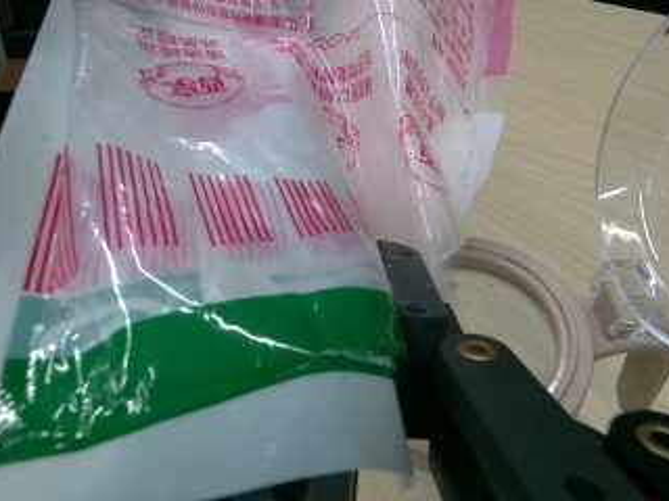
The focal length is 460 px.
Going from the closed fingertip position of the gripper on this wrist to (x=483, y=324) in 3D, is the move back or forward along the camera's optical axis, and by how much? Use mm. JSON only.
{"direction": "forward", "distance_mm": 47}

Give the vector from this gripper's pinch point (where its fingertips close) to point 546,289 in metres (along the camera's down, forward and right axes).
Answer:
(0.006, 0.030, 0.058)

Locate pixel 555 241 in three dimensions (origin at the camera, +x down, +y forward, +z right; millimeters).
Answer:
(-6, 270, 131)

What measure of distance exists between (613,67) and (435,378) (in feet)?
1.36

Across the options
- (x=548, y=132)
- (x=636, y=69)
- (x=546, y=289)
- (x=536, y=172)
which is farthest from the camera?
(x=548, y=132)

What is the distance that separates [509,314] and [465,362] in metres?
0.09

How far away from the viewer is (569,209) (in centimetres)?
28.4

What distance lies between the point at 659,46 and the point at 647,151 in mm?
28

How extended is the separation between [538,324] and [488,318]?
0.02 m

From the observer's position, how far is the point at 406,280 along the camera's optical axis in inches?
3.62

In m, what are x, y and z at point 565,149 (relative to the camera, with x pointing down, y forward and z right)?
(-0.072, 0.322, 0.165)

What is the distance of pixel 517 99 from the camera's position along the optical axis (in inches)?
14.76

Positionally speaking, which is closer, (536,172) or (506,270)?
(506,270)

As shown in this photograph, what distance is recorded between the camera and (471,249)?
159mm

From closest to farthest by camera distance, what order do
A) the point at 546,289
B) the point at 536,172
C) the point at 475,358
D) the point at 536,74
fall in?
the point at 475,358
the point at 546,289
the point at 536,172
the point at 536,74

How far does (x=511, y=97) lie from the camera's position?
37.8 centimetres

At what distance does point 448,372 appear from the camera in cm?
6.9

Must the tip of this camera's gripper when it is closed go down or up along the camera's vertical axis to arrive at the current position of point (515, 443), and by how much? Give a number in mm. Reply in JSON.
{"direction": "down", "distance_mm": 17}

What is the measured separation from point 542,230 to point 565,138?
0.318 feet

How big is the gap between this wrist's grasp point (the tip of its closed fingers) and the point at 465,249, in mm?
61

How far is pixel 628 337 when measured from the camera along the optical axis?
129mm

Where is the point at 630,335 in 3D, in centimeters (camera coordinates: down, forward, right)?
(2.4, 12.8, 8.4)

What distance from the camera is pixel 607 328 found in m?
0.13

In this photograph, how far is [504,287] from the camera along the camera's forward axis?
0.15 meters

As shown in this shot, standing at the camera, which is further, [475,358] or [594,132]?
[594,132]

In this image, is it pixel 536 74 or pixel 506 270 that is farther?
pixel 536 74

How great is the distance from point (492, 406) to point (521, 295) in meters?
0.10
